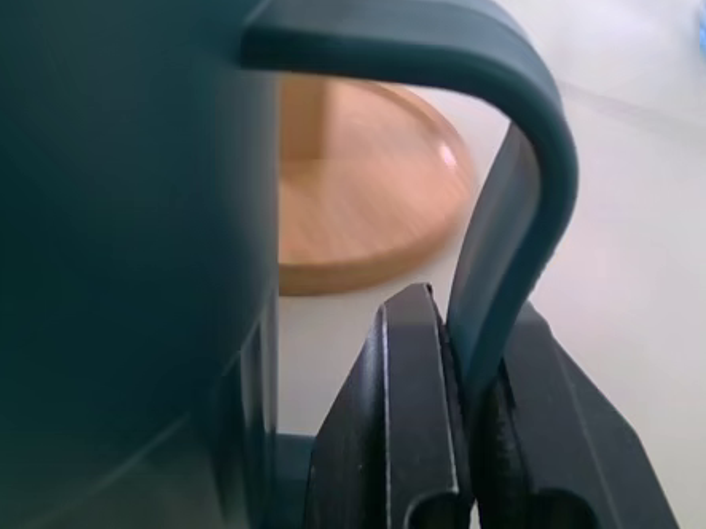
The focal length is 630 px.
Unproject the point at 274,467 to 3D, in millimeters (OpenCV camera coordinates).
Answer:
(-11, 28, 87)

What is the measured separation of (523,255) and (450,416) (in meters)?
0.02

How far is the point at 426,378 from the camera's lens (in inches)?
2.61

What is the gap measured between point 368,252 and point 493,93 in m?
0.14

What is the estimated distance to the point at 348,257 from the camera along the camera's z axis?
0.644 ft

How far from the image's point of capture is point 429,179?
23.1 centimetres

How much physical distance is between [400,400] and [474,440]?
11 millimetres

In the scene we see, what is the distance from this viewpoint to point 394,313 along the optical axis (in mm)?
77

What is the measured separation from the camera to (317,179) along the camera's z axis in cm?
22.3

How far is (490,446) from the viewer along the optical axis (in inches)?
2.57

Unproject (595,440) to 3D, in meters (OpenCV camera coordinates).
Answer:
(0.024, 0.017, 0.060)

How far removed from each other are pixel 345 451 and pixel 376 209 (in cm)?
15.8

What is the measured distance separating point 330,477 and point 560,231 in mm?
32

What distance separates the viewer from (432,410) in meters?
0.06

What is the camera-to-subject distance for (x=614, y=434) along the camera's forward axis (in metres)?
0.06

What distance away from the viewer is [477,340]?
66mm

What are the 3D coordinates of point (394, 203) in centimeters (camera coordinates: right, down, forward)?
(1.5, -2.1, 21.9)

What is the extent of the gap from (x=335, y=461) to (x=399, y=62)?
3.8 centimetres
